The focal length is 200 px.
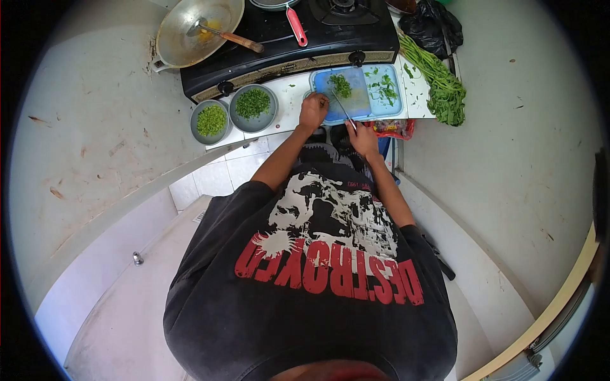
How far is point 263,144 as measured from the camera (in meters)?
1.472

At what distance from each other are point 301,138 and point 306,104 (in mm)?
115

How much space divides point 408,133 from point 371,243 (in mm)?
1044

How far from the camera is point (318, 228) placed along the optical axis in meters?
0.298

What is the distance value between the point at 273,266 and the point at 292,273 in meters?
0.026

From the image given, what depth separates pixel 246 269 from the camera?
0.731ft

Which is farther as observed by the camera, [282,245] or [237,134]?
[237,134]

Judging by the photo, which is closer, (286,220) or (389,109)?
(286,220)

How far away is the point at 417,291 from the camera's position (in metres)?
0.236

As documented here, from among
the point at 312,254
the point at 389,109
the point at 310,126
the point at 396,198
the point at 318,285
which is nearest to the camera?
the point at 318,285

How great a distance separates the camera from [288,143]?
0.489 m

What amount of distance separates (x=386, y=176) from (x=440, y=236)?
69.3 centimetres

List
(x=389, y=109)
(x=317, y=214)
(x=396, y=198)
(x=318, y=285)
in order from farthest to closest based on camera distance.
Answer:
(x=389, y=109) > (x=396, y=198) > (x=317, y=214) > (x=318, y=285)

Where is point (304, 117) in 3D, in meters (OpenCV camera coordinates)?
(-0.014, -0.230, 0.529)

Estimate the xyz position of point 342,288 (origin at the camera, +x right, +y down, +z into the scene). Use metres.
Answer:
(0.040, 0.111, 0.219)

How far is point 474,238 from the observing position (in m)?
0.613

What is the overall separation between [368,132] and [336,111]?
130 mm

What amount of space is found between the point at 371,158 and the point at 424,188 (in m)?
0.748

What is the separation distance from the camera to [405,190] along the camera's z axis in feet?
4.357

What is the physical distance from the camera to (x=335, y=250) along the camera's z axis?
0.271 metres

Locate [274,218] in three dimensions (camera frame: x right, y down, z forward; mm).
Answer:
(-60, 36, 331)

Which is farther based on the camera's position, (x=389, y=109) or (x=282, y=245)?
(x=389, y=109)

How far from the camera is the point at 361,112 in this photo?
0.597 meters
